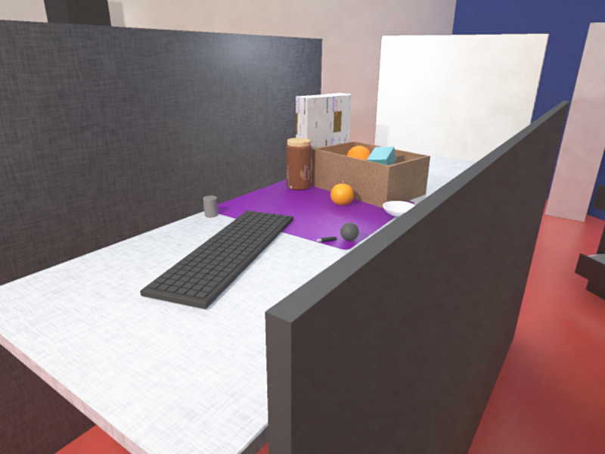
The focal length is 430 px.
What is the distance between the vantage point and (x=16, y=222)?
42.37 inches

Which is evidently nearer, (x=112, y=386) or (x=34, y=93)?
(x=112, y=386)

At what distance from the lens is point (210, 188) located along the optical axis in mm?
1602

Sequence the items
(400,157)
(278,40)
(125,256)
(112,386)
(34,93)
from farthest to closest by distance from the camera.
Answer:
(278,40)
(400,157)
(34,93)
(125,256)
(112,386)

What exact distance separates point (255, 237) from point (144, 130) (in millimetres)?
621

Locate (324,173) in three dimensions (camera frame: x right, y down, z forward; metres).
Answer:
(0.070, -0.166, 1.328)

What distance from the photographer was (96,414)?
0.514m

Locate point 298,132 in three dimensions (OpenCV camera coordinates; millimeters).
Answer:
(-14, -315, 1411)

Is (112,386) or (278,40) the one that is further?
(278,40)

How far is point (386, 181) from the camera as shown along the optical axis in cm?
115.7

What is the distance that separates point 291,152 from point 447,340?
796 millimetres

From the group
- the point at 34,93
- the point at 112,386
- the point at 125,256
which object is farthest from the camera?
the point at 34,93

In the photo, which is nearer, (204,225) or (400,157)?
(204,225)

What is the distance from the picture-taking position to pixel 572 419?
4.775 feet

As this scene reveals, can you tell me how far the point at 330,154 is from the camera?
1.288 metres

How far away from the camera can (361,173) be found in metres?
1.215

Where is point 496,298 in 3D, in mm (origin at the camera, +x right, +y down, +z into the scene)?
(473, 174, 1038)

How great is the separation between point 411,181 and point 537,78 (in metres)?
0.717

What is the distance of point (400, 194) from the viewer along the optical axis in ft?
3.979

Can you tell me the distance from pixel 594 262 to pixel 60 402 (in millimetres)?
2309

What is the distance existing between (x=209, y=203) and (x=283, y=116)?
0.894 metres

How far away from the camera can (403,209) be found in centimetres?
116.4

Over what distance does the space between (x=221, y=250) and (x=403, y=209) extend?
0.533 m
